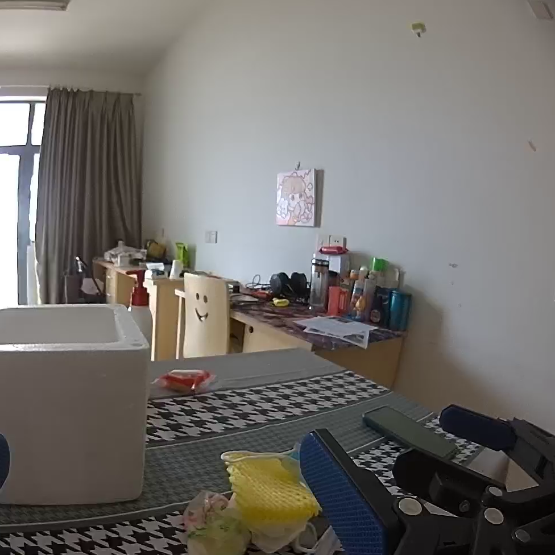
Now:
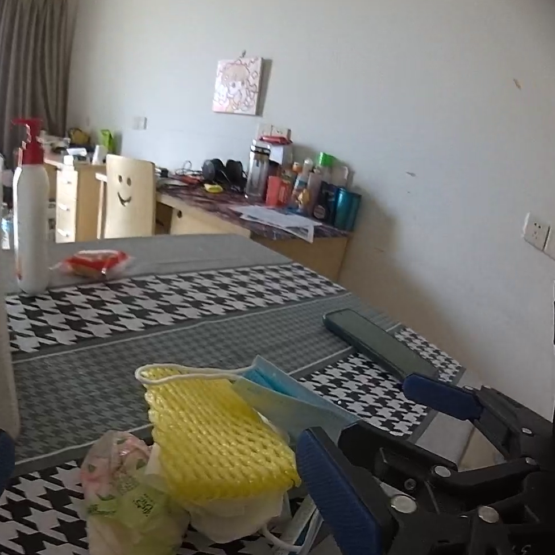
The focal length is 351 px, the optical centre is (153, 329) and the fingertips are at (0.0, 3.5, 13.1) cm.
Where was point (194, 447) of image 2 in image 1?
[255, 493]
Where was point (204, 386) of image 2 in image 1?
[263, 463]
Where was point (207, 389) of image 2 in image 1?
[266, 464]
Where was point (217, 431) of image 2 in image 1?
[270, 487]
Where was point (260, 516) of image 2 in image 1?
[294, 533]
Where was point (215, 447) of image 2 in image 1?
[268, 494]
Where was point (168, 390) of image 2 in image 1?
[241, 466]
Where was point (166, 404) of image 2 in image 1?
[240, 473]
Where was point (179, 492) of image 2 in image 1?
[246, 514]
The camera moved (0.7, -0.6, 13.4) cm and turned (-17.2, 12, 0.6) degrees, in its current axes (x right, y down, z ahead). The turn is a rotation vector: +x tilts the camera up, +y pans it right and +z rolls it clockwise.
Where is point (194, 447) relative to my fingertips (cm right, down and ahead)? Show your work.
Match in image 1: (255, 493)
Lens distortion: too large to triangulate
Depth ≈ 15.4 cm
Right of the camera ≈ 1.9 cm
Down from the camera ≈ 5.4 cm
Offset = (right, down, depth) − fingertips = (1.9, 5.4, 15.4) − (0.0, 3.5, 13.1) = (1.9, 1.9, 2.3) cm
Between the fingers? no
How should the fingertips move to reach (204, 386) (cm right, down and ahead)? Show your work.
Match in image 1: (263, 463)
Lens distortion: too large to triangulate
Depth ≈ 19.6 cm
Right of the camera = (x − centre x) × depth ÷ focal length = (204 − 153) × 19.6 ÷ 351 = 2.8 cm
Down from the camera = (y − centre y) × depth ÷ focal length = (386 − 329) × 19.6 ÷ 351 = 3.2 cm
Offset = (right, down, depth) − fingertips = (2.8, 3.2, 19.6) − (0.0, 3.5, 13.1) = (2.8, -0.3, 6.5) cm
Between the fingers? no
